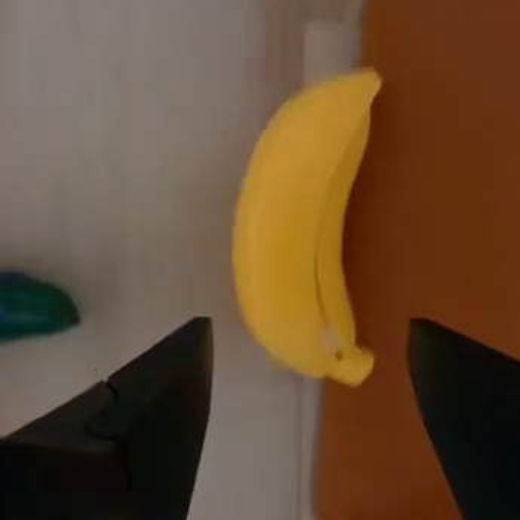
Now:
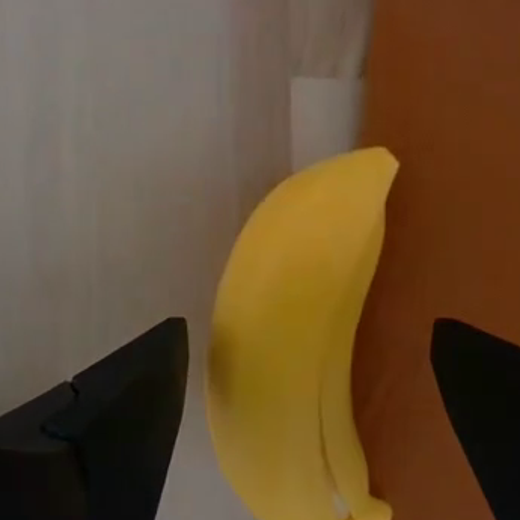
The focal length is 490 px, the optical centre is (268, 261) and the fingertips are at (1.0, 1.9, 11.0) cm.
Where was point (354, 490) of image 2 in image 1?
[344, 335]
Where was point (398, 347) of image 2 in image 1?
[381, 242]
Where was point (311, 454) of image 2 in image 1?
[310, 299]
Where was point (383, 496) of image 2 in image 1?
[367, 344]
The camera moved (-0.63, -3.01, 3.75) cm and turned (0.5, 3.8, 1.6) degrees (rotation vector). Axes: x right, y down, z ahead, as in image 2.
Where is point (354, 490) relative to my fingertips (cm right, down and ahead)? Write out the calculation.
Match in image 1: (344, 335)
Lens distortion: small
Without the rotation = (344, 335) rotated by (-0.5, -3.8, -1.6) degrees = (313, 337)
Parallax in y = 337 - 490 = -153 px
Pixels from centre = 337 - 261 = 76 px
Depth = (focal length * move down - pixels from centre * move ahead) / parallax = (490 * (-3.01) - 76 * 3.75) / (-153) = (-1474.9 - 285) / (-153) = -1759.9 / (-153) = 11.5 cm
Right of the camera = (x - centre x) * depth / focal length = (354 - 268) * 11.5 / 490 = 2.0 cm
Down from the camera = (y - centre y) * depth / focal length = (490 - 261) * 11.5 / 490 = 5.4 cm
Offset = (right, down, depth) - fingertips = (2.0, 5.4, 11.5) - (1.0, 1.9, 11.0) = (1.0, 3.5, 0.5) cm
Would closing now pinch that exact spot? no
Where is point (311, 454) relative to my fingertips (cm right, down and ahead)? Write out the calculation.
Match in image 1: (310, 299)
Lens distortion: small
Without the rotation = (310, 299) rotated by (-0.5, -3.8, -1.6) degrees = (279, 302)
Parallax in y = 302 - 454 = -152 px
Pixels from centre = 302 - 261 = 41 px
Depth = (focal length * move down - pixels from centre * move ahead) / parallax = (490 * (-3.01) - 41 * 3.75) / (-152) = (-1474.9 - 153.75) / (-152) = -1628.65 / (-152) = 10.7 cm
Right of the camera = (x - centre x) * depth / focal length = (311 - 268) * 10.7 / 490 = 0.9 cm
Down from the camera = (y - centre y) * depth / focal length = (454 - 261) * 10.7 / 490 = 4.2 cm
Offset = (right, down, depth) - fingertips = (0.9, 4.2, 10.7) - (1.0, 1.9, 11.0) = (-0.1, 2.3, -0.3) cm
Would closing now pinch that exact spot? no
